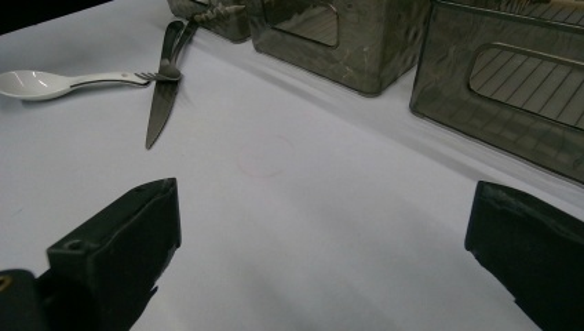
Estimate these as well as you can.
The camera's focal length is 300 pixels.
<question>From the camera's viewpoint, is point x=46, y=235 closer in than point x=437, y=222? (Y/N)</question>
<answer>N</answer>
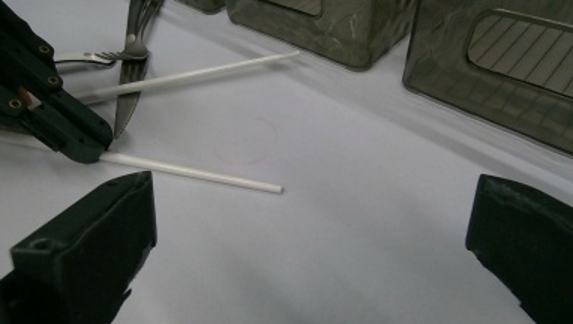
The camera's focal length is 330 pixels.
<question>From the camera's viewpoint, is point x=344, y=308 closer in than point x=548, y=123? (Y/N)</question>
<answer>Y</answer>
